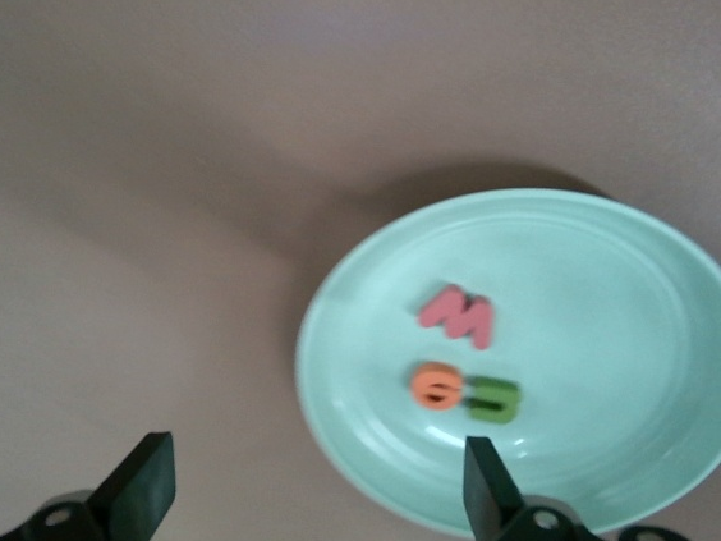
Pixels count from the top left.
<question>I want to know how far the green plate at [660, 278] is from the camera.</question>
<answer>Estimated at 20.5 cm.</answer>
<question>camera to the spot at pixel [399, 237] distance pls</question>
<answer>Estimated at 20.9 cm.</answer>
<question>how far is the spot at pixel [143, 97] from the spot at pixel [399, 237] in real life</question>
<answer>Around 13.0 cm, point to point.</answer>
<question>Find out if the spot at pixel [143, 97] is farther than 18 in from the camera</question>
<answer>No</answer>
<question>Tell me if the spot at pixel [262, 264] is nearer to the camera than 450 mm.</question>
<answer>Yes</answer>
